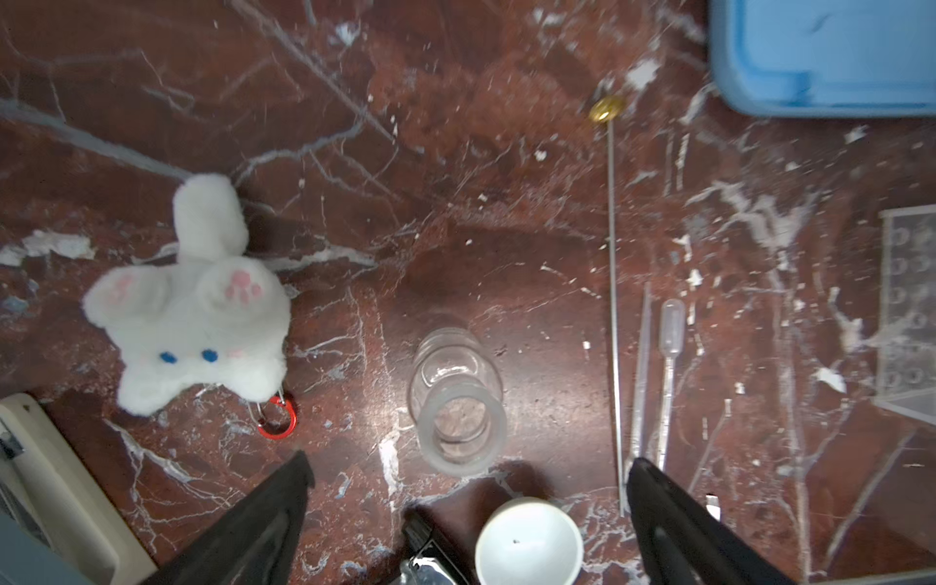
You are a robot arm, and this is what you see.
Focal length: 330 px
> How close are the fingertips to the plush toy near (193, 314), distance-wise?
about 134 millimetres
> How far left or right should I steer the arm to line up with the dish near (526, 542)?
right by 40 millimetres
> Report the depth value at the dish near (526, 542).
about 213 millimetres
> What's the approach distance from the fingertips to the jar near (456, 395)?
about 33 millimetres
